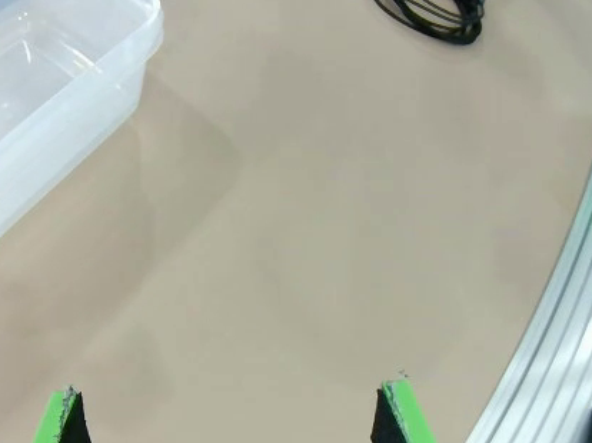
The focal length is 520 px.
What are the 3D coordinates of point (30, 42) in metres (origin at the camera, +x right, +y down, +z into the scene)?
(-0.246, -0.178, 0.430)

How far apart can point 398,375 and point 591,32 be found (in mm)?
645

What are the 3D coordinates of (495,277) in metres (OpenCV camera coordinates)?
(0.185, 0.049, 0.452)

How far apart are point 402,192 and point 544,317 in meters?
0.321

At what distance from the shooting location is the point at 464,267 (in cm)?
44.7

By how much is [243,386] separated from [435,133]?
0.307m

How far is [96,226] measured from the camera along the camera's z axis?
1.249 ft

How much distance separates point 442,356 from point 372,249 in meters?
0.107

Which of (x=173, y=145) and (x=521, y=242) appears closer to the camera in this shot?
(x=173, y=145)

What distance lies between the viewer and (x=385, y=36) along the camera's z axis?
545 millimetres

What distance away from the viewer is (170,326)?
364 mm

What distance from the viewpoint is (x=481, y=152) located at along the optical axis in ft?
1.671

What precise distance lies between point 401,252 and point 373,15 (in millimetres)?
286

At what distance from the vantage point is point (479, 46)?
1.913 feet

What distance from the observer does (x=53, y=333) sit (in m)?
0.339

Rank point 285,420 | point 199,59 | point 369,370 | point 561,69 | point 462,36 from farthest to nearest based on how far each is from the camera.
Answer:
point 561,69, point 462,36, point 199,59, point 369,370, point 285,420

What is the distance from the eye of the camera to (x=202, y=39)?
483 mm

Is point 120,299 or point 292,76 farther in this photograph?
point 292,76

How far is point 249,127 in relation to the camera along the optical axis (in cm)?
45.1

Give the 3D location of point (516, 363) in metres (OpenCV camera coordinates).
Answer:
(0.279, 0.169, 0.589)

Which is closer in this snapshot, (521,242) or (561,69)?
(521,242)

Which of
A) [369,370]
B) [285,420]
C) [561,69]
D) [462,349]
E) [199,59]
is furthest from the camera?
[561,69]

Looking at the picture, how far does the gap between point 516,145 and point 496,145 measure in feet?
0.097
